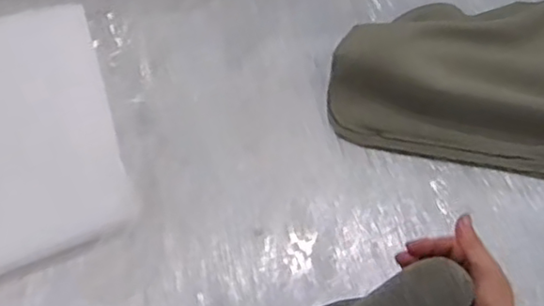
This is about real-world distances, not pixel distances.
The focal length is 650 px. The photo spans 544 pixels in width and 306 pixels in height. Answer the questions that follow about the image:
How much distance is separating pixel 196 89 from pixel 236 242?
30.5 cm

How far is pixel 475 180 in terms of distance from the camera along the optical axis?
3.343ft

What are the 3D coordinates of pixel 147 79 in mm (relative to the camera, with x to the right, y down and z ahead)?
(-205, -131, 1199)

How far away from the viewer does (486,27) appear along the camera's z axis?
3.557 ft

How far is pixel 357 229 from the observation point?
1000 millimetres

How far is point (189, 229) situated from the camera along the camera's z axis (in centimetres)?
104.1

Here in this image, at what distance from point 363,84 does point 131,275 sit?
449 mm

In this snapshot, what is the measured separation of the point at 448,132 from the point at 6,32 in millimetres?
804

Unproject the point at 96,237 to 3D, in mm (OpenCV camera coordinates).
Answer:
(-243, 119, 1055)

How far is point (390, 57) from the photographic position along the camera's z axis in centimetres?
108.1

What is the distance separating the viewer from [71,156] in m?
1.111

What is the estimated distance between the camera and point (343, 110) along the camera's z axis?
1.096 metres

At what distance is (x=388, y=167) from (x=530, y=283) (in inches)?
11.26

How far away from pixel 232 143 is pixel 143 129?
0.471 ft

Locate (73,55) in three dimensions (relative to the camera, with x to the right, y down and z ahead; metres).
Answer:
(-0.330, -0.173, 1.230)

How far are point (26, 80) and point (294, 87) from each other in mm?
434

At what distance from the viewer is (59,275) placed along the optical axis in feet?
3.388

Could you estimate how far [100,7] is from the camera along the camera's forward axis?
1.312 m
